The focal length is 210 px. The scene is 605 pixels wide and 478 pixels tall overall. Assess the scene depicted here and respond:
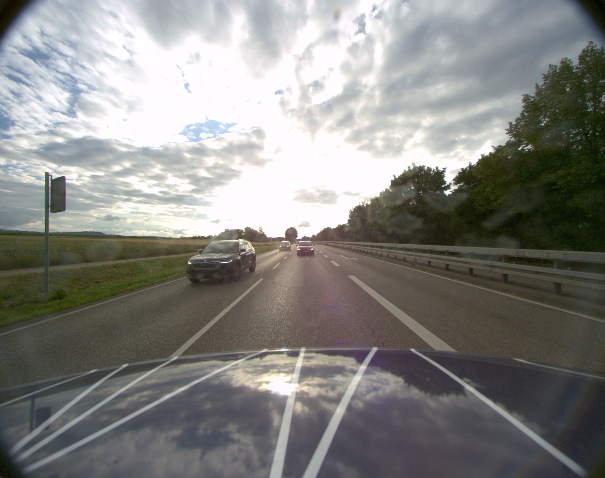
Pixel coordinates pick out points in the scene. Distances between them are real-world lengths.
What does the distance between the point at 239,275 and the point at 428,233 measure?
107 feet

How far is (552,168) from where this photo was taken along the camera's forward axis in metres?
15.0

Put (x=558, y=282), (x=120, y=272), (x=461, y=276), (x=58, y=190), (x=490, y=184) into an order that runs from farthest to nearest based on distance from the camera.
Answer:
1. (x=490, y=184)
2. (x=120, y=272)
3. (x=461, y=276)
4. (x=58, y=190)
5. (x=558, y=282)

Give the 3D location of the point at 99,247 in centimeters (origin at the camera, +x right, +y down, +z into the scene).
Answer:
(-1737, 56, 1807)

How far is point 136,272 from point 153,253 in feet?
29.3

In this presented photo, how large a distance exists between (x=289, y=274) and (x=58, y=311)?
7509 millimetres

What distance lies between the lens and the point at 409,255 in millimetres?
11600

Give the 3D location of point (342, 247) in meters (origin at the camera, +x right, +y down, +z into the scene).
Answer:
(6.55, 1.06, 35.73)

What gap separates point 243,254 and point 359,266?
691 cm

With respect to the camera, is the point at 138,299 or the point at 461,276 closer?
the point at 138,299

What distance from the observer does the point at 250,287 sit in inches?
307

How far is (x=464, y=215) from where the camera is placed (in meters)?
22.7

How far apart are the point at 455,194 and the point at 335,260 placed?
17.4 metres

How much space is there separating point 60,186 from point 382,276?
11.2 metres

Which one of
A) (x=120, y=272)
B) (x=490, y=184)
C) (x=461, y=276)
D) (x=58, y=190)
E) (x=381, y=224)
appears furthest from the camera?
(x=381, y=224)

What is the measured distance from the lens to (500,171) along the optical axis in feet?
51.0

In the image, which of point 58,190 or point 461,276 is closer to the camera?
point 58,190

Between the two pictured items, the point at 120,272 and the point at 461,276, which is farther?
the point at 120,272

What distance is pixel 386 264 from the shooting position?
43.9 ft

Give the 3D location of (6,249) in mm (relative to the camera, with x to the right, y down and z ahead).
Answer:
(-18125, 517, 12955)

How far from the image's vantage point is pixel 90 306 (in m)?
5.90

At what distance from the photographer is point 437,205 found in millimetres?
29944

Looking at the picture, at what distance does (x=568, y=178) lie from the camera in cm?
1197
